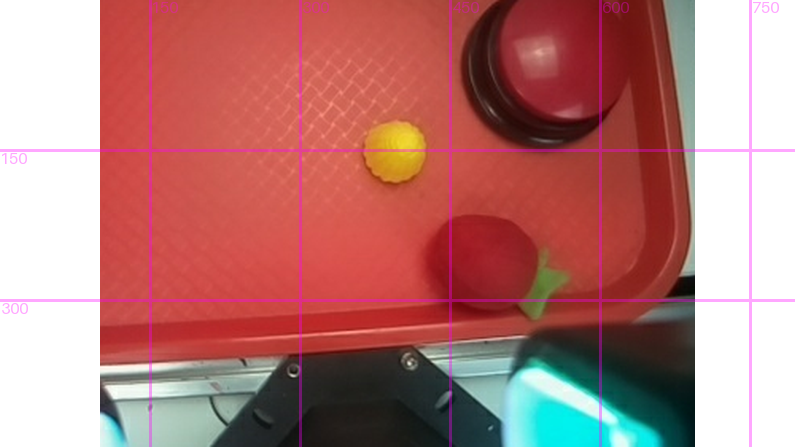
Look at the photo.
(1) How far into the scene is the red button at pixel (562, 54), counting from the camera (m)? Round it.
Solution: approx. 0.27 m
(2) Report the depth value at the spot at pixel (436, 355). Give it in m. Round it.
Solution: approx. 0.29 m
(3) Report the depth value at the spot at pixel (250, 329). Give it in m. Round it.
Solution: approx. 0.27 m
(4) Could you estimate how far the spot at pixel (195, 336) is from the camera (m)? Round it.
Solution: approx. 0.26 m
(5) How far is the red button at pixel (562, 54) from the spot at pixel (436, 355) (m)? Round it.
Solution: approx. 0.17 m
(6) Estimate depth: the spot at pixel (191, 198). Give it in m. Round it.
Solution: approx. 0.27 m
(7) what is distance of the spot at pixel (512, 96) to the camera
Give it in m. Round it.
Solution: approx. 0.27 m
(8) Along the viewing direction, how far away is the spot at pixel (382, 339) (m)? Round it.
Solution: approx. 0.27 m
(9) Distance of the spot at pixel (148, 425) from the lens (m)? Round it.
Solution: approx. 0.27 m
